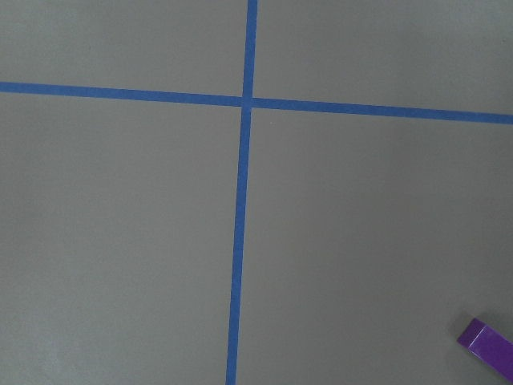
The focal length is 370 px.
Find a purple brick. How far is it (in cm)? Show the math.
Position in the image: (487, 346)
Edge pixels: (483, 362), (503, 336)
Span in the image = sqrt((503 - 483)^2 + (362 - 336)^2) = 33 px
Real span: about 3.1 cm
Depth = focal length * real span / span in the image = 370 * 3.1 / 33 = 34.8 cm
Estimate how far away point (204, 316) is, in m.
0.375
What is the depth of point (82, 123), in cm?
36.8
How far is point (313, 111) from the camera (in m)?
0.372
